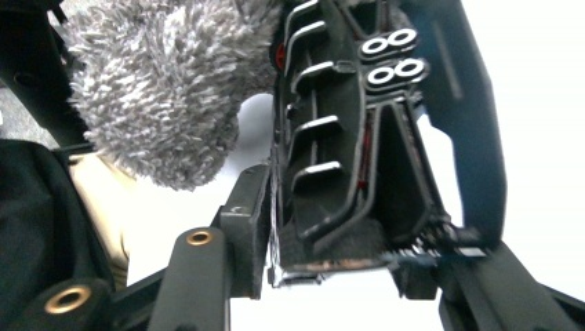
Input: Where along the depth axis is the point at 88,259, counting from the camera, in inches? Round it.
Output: around 10in
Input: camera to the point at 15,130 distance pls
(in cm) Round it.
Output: around 102cm
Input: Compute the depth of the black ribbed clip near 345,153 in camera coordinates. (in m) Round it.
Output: around 0.07m
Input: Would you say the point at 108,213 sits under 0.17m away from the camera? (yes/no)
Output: no
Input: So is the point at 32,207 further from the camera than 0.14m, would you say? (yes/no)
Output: yes
